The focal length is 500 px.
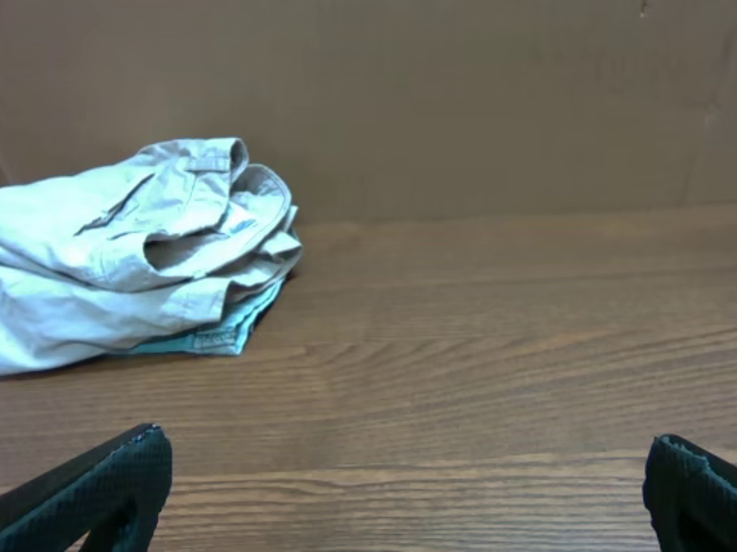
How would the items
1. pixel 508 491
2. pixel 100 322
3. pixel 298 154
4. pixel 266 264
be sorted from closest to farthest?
1. pixel 508 491
2. pixel 100 322
3. pixel 266 264
4. pixel 298 154

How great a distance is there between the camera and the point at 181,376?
39.3 centimetres

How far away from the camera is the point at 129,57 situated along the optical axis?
0.54 metres

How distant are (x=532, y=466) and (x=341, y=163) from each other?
409 millimetres

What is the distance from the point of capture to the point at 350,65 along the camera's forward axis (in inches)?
20.87

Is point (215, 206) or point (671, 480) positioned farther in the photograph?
point (215, 206)

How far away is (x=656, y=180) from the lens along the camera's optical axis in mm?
578

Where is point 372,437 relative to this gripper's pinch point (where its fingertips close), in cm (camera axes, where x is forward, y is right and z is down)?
(22.3, -0.4, 6.9)

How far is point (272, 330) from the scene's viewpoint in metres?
0.44

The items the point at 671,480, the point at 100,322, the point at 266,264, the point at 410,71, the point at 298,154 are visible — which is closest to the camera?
the point at 671,480

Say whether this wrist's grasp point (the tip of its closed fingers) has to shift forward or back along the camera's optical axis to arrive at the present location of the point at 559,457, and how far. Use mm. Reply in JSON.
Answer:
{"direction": "forward", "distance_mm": 194}

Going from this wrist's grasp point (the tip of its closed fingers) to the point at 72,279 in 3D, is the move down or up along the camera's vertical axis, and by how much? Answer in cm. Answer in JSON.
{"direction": "up", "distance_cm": 3.1}

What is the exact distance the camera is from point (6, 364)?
40.3 centimetres

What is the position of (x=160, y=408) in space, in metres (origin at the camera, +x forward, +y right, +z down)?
(0.362, -0.145, 0.093)

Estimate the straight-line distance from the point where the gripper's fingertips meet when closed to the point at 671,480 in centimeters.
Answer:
4.7

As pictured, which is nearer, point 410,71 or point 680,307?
point 680,307

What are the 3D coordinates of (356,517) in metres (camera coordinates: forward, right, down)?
(0.271, -0.006, 0.131)

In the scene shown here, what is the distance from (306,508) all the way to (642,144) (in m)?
0.53

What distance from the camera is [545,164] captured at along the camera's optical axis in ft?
1.89

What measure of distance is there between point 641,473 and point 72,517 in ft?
0.96

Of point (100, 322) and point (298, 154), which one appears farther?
point (298, 154)

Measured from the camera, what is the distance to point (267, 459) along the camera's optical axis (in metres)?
0.31

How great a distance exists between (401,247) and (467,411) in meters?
0.26

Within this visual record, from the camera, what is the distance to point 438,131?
56.2 cm

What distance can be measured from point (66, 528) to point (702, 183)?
0.69 metres

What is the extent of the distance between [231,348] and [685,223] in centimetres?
51.0

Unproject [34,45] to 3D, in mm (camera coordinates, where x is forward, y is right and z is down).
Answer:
(540, -341, -237)
